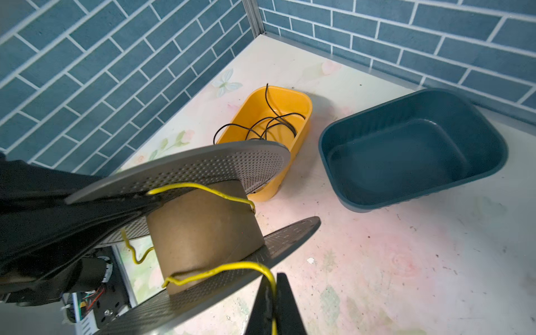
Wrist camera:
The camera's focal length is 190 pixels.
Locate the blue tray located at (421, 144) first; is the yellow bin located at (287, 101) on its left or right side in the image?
Left.
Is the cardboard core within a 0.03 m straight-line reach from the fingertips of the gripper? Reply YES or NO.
NO.
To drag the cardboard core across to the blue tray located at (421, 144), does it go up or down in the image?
Up.
